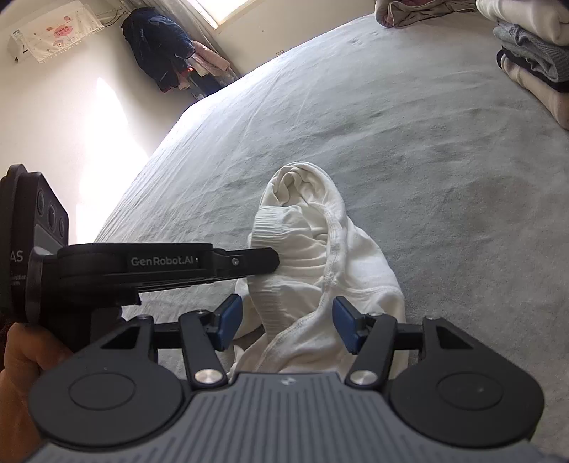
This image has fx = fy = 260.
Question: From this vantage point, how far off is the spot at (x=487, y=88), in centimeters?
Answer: 23.7

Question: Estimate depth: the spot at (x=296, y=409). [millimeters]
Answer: 47

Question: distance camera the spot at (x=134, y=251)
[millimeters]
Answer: 104

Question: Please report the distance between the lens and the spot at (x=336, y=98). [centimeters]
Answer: 45.0

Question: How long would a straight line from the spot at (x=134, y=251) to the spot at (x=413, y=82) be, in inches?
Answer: 17.5

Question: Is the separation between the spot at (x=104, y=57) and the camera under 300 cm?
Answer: yes

